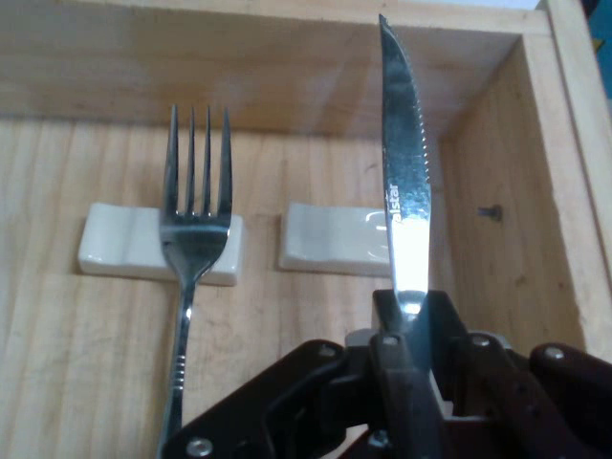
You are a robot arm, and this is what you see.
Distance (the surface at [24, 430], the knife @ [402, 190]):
0.19 meters
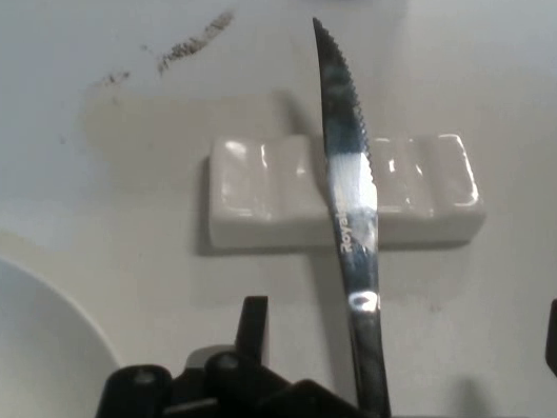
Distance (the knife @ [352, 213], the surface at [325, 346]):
0.05 meters
